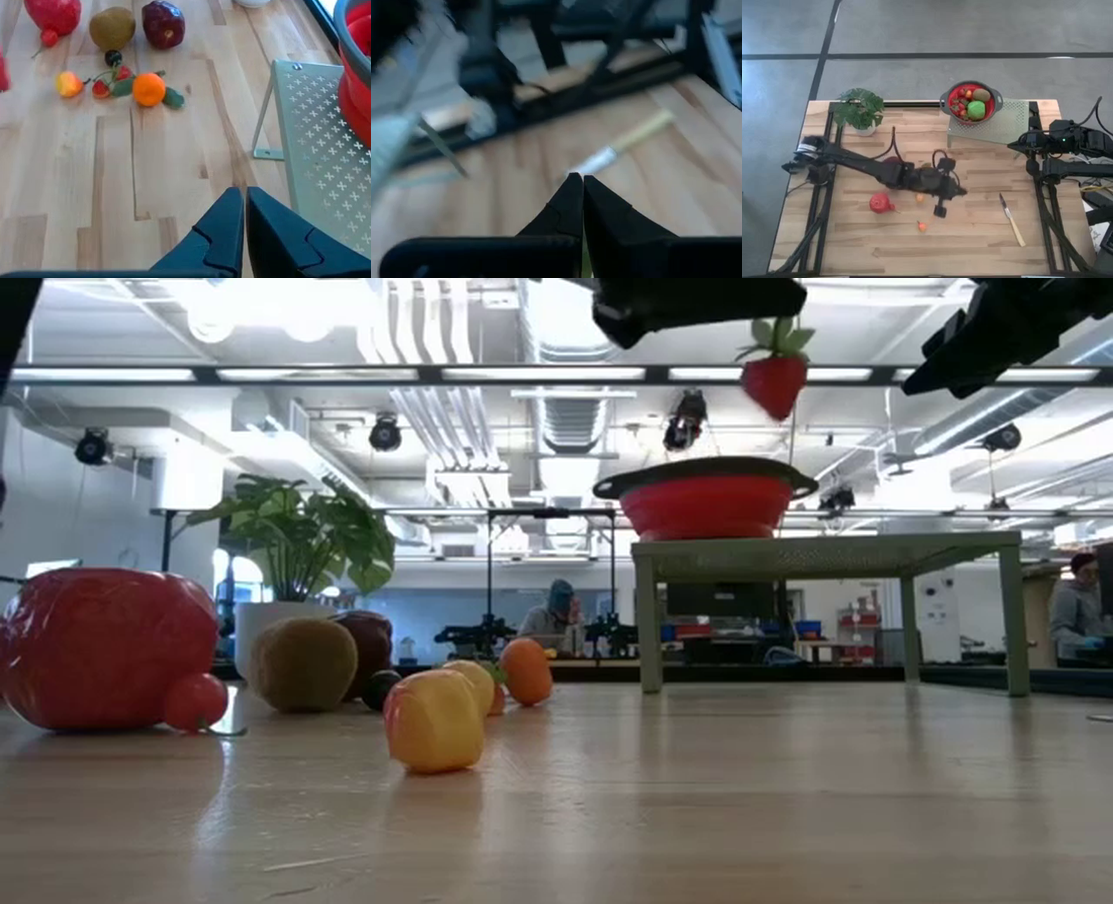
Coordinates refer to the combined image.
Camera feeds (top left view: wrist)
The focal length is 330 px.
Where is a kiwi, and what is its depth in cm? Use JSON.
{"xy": [113, 27], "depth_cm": 47.8}
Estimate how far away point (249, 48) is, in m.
0.556
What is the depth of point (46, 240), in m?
0.323
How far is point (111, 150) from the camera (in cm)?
39.8
